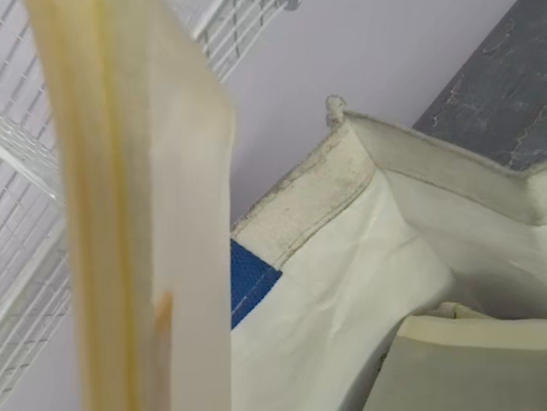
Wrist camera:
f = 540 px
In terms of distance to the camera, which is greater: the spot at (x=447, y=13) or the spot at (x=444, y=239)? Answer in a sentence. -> The farther one is the spot at (x=447, y=13).
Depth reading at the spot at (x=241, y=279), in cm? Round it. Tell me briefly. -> About 23 cm from the camera.
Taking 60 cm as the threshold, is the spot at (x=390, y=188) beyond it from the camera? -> Nope.
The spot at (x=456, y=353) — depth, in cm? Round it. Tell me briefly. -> 26 cm from the camera.
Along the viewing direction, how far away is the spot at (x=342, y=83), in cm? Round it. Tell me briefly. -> Approximately 44 cm.
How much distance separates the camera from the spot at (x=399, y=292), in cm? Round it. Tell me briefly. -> Roughly 28 cm.
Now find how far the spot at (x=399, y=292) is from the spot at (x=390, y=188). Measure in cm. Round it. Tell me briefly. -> roughly 6 cm
